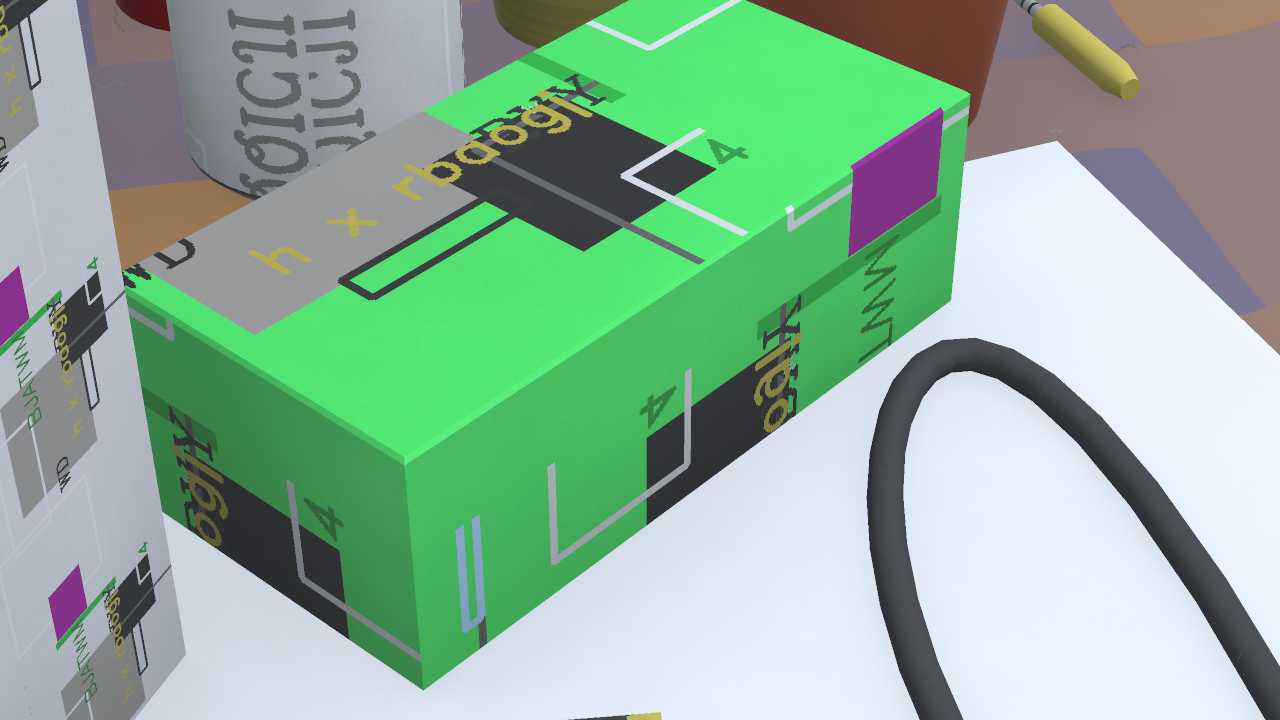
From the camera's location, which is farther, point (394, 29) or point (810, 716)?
point (394, 29)

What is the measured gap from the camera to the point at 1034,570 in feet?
1.402

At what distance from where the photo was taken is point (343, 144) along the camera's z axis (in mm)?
515

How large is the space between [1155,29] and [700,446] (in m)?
0.221

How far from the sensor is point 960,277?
0.502 m

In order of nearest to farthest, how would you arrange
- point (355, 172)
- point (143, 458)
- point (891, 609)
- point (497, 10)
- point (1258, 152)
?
point (143, 458)
point (891, 609)
point (355, 172)
point (1258, 152)
point (497, 10)

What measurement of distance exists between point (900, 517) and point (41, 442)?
16.1cm

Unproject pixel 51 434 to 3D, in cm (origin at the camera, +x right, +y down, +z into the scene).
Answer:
(-8.9, 1.1, 35.2)

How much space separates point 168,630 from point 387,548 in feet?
0.145

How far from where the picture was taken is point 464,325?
401mm

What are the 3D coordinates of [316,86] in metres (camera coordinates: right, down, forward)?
(-0.070, -0.059, 0.506)

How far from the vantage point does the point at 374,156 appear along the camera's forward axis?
1.458ft

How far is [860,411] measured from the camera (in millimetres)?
465

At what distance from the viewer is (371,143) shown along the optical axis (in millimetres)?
448

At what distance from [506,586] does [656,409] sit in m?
0.043

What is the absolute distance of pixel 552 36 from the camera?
58.4cm

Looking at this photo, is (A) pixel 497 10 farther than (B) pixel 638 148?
Yes
